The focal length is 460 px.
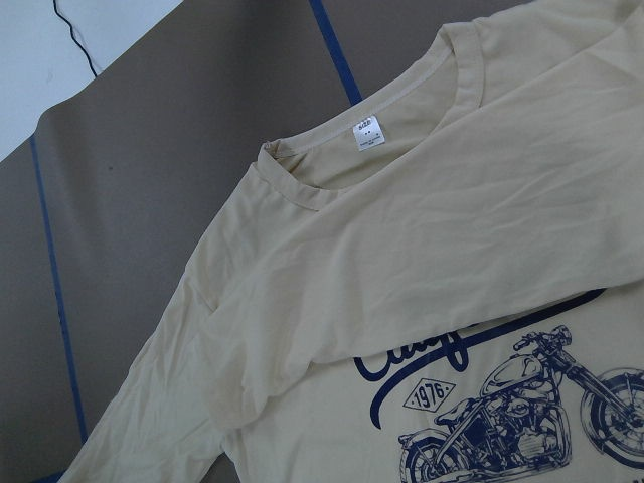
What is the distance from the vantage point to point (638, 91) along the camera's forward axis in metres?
0.276

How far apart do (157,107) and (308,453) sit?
1.187 feet

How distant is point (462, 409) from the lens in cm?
30.6

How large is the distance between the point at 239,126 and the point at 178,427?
0.914ft

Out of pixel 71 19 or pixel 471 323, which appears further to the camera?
pixel 71 19

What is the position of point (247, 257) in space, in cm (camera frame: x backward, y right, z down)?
(-40.6, -6.6, 1.5)

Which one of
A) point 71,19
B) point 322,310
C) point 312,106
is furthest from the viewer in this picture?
point 71,19

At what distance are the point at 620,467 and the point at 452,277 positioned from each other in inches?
5.61

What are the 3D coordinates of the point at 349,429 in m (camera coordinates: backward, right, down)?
(-0.342, 0.020, 0.139)

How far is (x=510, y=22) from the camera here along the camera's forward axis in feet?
1.041

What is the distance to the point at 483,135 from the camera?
317mm

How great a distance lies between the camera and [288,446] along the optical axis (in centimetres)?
36.4

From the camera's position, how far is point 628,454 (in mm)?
262

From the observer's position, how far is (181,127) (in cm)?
45.9

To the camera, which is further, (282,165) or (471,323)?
(282,165)

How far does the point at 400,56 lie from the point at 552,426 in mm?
276

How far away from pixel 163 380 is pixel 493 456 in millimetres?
293

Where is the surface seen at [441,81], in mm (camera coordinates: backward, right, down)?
(-338, 87, -116)

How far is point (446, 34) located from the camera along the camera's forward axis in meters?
0.337

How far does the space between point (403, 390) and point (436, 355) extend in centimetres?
3.5

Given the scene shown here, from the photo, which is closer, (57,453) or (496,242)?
(496,242)

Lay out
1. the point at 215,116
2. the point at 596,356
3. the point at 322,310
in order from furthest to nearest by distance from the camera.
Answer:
the point at 215,116
the point at 322,310
the point at 596,356

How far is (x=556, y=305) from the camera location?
288 mm
